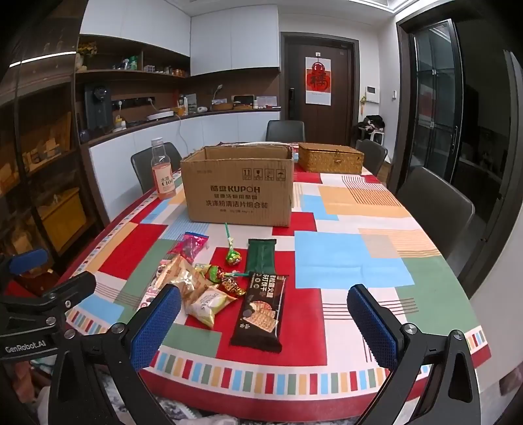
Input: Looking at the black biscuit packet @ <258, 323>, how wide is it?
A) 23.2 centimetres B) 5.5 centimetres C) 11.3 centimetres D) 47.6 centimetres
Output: B
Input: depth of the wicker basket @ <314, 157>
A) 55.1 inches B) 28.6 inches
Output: B
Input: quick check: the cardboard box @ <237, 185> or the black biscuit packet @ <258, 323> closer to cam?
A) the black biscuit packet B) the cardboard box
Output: A
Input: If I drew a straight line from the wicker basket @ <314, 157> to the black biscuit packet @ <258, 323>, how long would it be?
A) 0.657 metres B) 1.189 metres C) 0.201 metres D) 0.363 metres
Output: A
